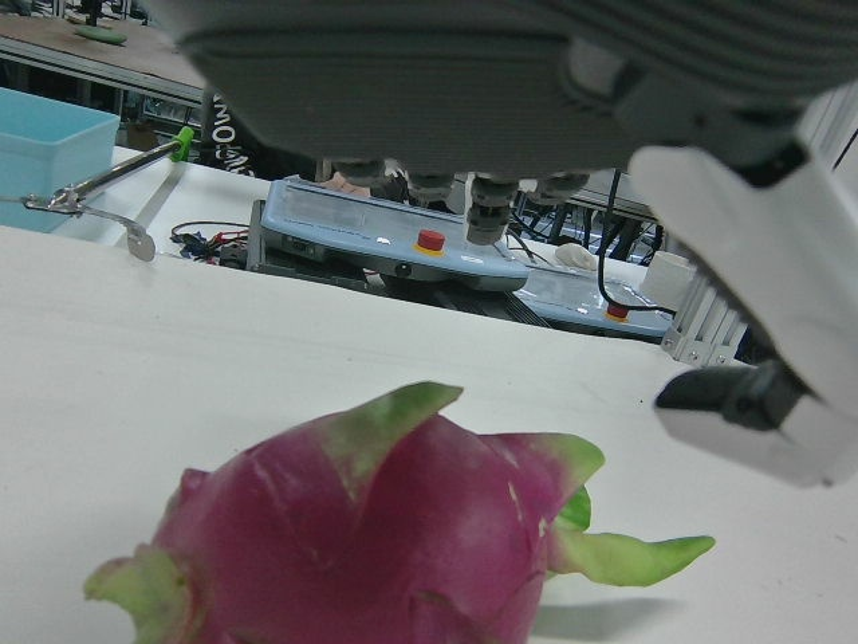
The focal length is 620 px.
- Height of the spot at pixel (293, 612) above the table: 0.082 m
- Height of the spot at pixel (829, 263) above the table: 0.196 m
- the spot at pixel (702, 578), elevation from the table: 0.000 m
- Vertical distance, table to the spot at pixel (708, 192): 0.200 m
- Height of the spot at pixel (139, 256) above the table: 0.000 m
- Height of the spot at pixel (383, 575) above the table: 0.092 m
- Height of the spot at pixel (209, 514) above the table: 0.085 m
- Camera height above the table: 0.207 m
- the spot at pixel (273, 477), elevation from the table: 0.098 m
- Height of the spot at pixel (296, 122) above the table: 0.192 m
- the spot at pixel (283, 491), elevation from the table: 0.098 m
